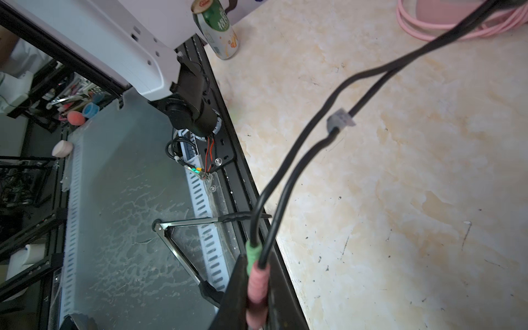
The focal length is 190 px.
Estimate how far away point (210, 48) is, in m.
0.506
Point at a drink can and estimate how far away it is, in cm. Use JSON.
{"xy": [211, 19], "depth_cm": 38.2}
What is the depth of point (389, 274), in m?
0.239
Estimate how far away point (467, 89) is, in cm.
27.1
